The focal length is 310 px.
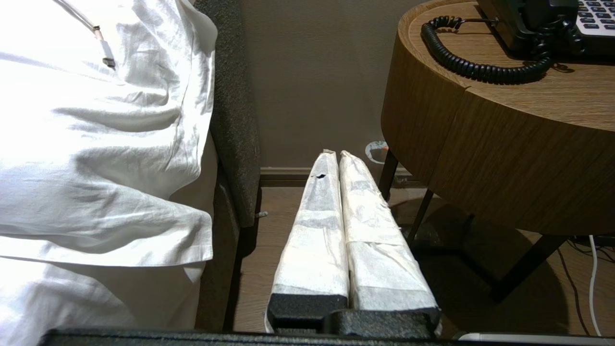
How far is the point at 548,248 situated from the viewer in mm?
594

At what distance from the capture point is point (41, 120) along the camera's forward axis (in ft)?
0.762

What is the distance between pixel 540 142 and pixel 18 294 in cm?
44.8

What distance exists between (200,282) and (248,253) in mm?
390

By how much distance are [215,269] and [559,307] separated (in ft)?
2.715

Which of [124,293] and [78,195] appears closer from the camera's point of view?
[78,195]

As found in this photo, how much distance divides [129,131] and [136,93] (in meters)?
0.042

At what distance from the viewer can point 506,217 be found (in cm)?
38.5

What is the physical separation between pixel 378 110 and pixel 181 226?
26.73 inches

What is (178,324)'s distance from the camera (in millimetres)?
381

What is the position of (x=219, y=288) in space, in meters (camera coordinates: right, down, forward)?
(-0.171, 0.212, 0.596)

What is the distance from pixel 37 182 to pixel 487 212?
1.489ft

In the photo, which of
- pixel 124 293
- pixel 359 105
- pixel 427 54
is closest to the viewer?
pixel 124 293

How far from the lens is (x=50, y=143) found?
0.227 m

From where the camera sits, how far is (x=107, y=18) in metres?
0.324

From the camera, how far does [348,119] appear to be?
87.3cm

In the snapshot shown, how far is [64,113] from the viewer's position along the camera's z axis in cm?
24.8

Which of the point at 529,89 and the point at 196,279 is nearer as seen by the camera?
the point at 529,89

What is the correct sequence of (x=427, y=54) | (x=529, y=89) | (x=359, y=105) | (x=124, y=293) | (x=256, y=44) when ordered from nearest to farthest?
(x=124, y=293), (x=529, y=89), (x=427, y=54), (x=256, y=44), (x=359, y=105)

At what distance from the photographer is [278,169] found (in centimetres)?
101.5

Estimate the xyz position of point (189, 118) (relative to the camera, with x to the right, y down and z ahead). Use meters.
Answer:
(-0.152, -0.075, 0.396)

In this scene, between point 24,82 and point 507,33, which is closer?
point 24,82

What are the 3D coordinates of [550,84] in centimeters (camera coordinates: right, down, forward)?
(26.8, -10.3, 34.3)
